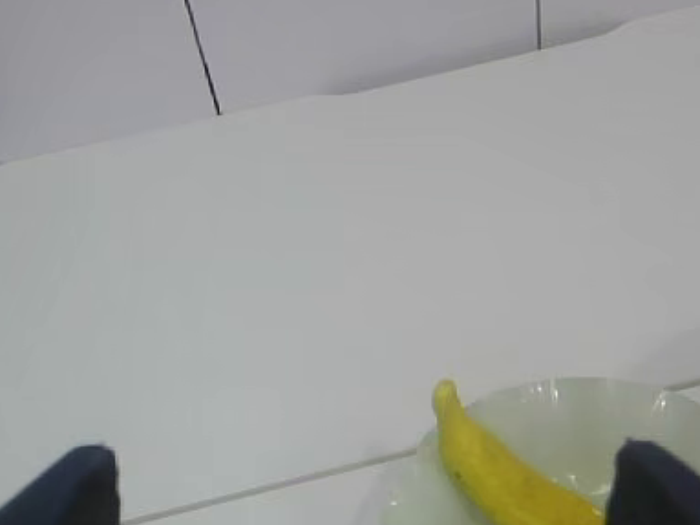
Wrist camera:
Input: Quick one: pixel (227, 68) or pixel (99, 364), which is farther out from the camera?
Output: Pixel (227, 68)
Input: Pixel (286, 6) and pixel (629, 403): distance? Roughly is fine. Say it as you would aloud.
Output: Six hundred sixty-two millimetres
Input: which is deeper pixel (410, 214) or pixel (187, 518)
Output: Pixel (410, 214)
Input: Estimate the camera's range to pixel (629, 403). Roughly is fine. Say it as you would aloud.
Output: Five hundred forty-eight millimetres
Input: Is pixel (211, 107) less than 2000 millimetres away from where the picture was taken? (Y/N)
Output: Y
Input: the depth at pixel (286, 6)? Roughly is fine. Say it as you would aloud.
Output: One thousand thirty-three millimetres
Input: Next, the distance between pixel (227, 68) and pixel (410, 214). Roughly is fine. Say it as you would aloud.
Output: Three hundred fifty-one millimetres
